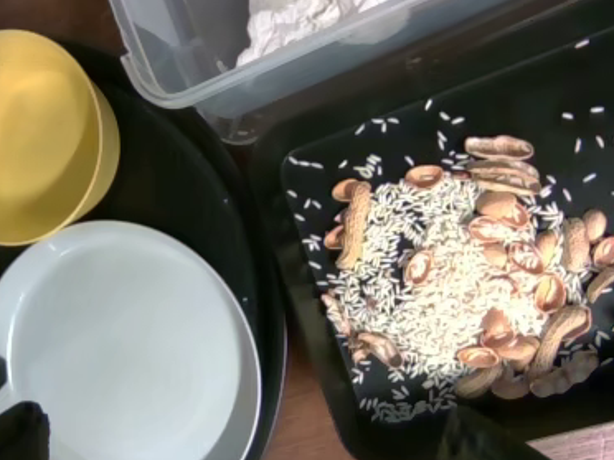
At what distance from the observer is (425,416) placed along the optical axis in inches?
12.02

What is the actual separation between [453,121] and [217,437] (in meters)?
0.228

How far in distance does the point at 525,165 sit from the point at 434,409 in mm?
140

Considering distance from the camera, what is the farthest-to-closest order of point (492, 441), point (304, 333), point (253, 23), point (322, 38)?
point (304, 333) > point (253, 23) > point (322, 38) > point (492, 441)

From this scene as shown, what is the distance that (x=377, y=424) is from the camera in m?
0.309

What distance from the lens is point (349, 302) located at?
1.012 ft

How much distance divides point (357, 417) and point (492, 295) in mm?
100

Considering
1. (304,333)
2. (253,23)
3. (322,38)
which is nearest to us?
(322,38)

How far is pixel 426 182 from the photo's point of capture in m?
0.302

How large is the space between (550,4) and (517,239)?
12.0 cm

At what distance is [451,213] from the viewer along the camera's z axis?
11.80 inches

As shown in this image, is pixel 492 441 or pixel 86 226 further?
pixel 86 226

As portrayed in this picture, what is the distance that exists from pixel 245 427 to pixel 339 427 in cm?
5.4

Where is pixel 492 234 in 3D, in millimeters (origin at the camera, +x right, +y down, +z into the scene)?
(97, 3, 296)

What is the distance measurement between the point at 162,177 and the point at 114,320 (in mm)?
95

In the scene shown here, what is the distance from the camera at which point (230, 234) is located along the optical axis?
0.314 metres

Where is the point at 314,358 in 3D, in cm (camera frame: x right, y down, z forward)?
(0.3, 7.2, 30.3)

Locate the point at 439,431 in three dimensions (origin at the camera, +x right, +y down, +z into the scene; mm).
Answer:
(71, 109, 298)

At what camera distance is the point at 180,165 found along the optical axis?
316 mm

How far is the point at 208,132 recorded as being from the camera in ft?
0.994

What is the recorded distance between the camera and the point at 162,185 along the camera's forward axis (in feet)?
1.046

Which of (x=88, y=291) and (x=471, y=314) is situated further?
(x=88, y=291)

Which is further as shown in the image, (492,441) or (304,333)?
(304,333)
